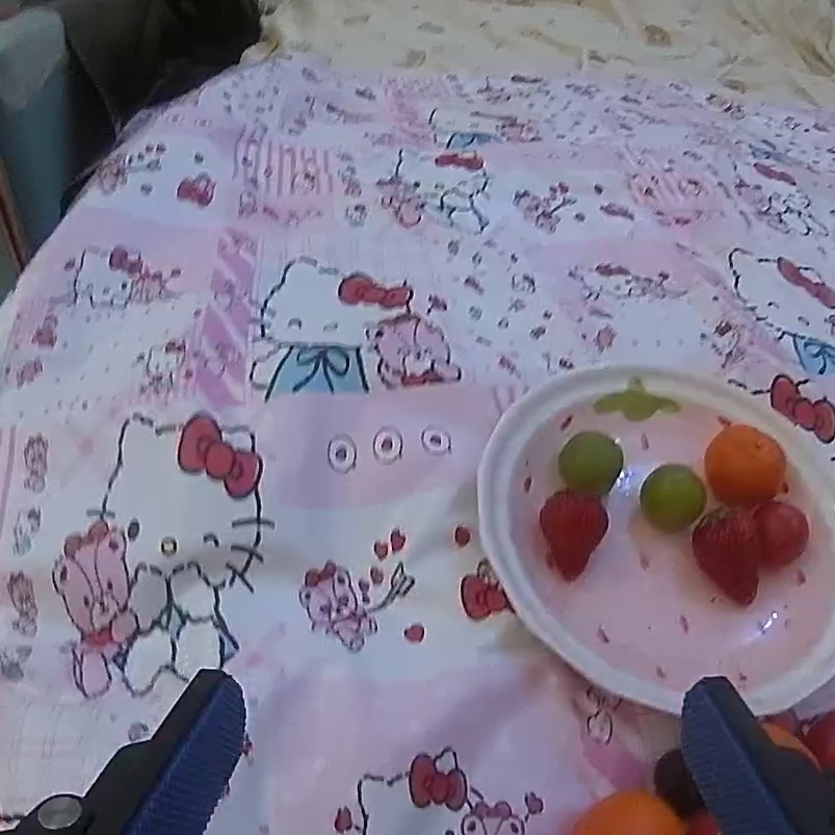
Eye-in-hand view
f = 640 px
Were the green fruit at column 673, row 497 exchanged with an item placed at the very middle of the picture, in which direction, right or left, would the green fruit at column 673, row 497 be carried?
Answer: left
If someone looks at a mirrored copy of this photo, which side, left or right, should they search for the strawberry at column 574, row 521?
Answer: left
